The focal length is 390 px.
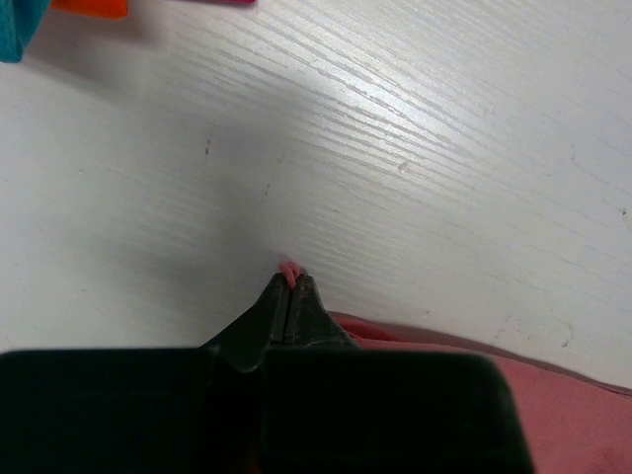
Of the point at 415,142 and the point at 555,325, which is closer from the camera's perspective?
the point at 415,142

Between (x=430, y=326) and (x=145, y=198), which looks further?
(x=430, y=326)

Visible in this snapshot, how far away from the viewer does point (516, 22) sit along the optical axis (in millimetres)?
126

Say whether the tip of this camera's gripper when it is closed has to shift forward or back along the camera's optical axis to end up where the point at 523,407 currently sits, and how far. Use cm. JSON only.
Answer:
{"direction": "forward", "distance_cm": 2.5}

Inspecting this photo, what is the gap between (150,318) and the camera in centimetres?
15.1

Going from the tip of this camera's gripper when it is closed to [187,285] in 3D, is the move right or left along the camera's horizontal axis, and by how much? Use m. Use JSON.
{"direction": "left", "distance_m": 0.041}

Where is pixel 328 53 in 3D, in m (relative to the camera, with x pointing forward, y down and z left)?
(0.125, -0.061, -0.006)

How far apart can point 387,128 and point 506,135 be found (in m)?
0.043

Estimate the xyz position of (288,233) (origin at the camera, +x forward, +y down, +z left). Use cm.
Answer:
(14.4, -0.3, 0.7)

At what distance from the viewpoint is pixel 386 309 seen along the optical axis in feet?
0.513

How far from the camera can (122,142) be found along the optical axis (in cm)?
13.0

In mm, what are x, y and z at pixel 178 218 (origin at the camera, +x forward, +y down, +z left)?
(139, -8, 47)

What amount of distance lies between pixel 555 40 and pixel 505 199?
0.055 metres

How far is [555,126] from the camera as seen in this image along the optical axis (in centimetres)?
13.8

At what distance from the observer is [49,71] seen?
0.398ft

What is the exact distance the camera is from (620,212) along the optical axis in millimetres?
150

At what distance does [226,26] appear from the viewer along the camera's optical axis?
4.75 inches

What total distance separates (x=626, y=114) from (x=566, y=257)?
5.6cm

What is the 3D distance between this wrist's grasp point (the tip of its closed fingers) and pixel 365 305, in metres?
0.030

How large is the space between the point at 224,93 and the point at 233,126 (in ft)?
0.036

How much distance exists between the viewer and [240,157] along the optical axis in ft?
0.439

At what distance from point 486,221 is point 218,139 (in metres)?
0.103

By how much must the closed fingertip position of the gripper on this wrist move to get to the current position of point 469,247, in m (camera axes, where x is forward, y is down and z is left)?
(0.001, -0.014, -0.068)

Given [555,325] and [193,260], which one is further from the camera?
[555,325]

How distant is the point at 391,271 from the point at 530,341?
2.86 inches
